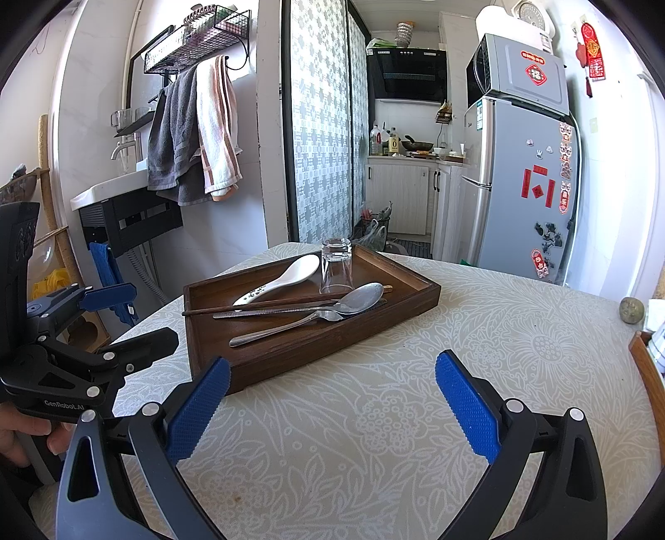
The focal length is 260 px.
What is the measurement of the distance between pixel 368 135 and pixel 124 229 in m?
2.137

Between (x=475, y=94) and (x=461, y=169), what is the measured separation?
380 millimetres

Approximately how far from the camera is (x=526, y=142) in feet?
1.823

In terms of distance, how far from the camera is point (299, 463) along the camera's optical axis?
0.458 feet

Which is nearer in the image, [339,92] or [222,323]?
[222,323]

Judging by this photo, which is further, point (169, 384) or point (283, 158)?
point (283, 158)

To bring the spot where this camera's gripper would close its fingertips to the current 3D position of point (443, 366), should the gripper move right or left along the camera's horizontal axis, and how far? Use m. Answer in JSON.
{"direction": "right", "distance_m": 0.046}

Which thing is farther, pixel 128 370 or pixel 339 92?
pixel 339 92

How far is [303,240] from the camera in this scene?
1.125m

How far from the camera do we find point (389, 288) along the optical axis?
0.313 metres

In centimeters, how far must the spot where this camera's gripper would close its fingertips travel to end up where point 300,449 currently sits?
8.7

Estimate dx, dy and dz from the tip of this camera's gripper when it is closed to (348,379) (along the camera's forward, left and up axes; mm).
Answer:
(80, -13, -49)

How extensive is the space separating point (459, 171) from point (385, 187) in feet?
3.439

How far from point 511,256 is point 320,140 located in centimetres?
100.2

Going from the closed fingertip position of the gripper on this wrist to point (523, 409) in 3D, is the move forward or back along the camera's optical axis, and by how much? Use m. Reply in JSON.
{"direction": "back", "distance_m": 0.075}

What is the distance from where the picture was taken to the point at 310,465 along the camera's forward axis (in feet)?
0.455

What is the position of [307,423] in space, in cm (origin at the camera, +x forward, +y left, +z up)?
(17.0, 1.8, -10.7)

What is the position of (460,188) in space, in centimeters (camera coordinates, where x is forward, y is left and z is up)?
(102.1, -59.9, 42.5)

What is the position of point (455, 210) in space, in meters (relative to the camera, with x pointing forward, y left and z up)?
(1.119, -0.609, 0.345)

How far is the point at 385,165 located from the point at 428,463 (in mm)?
2168

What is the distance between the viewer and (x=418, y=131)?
2.068m

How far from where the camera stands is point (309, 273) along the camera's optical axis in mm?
334

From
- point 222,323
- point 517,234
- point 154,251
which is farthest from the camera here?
point 154,251

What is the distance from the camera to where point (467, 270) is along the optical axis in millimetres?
391

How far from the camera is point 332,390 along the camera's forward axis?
20.0cm

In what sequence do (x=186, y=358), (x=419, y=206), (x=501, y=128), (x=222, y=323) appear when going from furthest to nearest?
(x=419, y=206) → (x=501, y=128) → (x=222, y=323) → (x=186, y=358)

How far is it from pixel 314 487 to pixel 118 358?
0.139m
